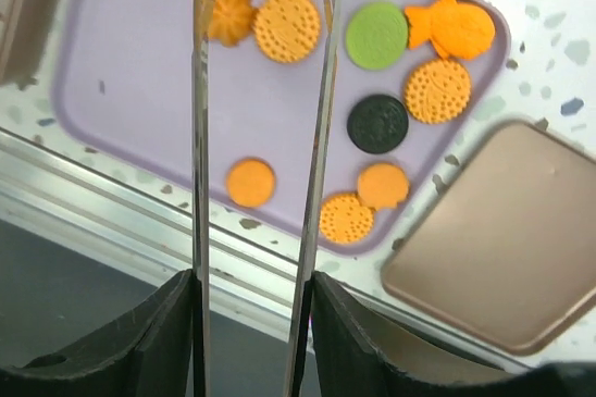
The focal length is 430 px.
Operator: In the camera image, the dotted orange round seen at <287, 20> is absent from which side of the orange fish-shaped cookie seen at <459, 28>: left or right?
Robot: right
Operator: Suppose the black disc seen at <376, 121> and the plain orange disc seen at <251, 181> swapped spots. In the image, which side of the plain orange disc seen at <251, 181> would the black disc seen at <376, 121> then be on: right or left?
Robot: left
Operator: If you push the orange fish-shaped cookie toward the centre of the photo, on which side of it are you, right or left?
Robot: right
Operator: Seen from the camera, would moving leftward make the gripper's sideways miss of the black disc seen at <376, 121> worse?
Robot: yes
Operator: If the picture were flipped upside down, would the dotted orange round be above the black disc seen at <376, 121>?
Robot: no
